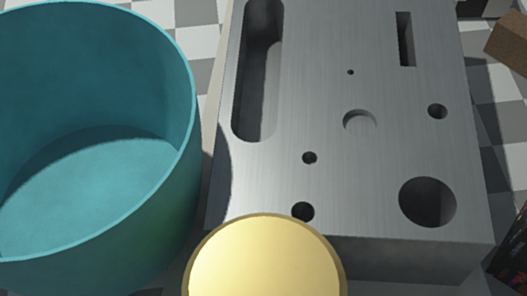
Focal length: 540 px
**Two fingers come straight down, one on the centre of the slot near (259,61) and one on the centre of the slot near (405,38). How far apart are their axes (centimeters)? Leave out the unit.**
10.1

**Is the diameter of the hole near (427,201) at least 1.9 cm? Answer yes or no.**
yes

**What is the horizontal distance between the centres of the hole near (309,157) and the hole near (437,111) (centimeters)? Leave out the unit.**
8.7

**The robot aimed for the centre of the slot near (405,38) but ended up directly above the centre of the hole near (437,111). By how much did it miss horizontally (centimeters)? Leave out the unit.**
6.3

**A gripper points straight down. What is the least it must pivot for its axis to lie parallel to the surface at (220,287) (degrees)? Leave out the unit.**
90

